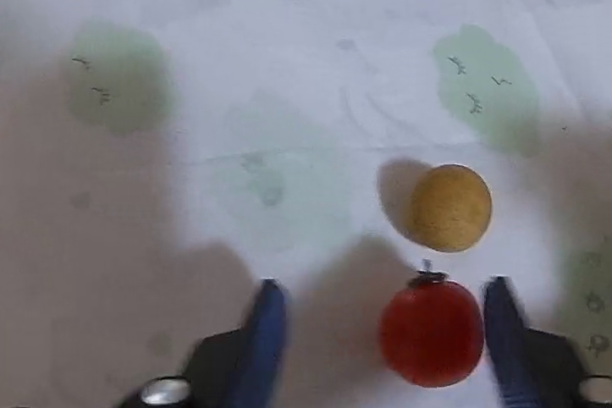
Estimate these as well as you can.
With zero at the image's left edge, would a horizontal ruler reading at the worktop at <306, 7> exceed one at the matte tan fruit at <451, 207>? No
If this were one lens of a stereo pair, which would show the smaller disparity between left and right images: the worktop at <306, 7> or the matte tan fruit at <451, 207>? The worktop
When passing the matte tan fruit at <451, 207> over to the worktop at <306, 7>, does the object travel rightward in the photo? No
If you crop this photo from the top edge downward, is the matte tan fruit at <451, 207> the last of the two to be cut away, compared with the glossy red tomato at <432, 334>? No
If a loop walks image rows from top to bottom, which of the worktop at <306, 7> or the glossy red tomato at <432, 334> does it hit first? The worktop
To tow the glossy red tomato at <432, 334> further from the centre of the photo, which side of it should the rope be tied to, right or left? Right
